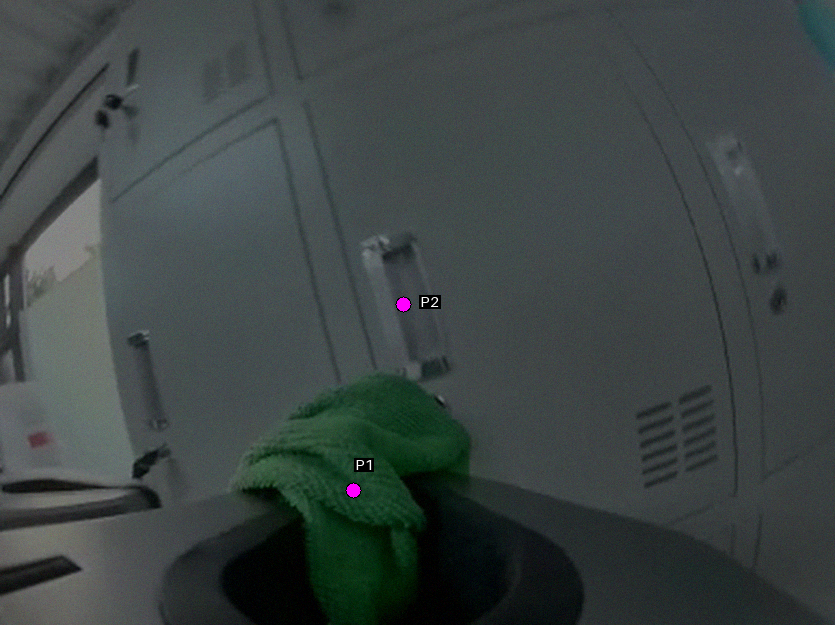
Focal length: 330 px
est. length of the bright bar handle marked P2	11.1 centimetres
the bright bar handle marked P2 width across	4.0 centimetres
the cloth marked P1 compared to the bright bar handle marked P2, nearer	the cloth
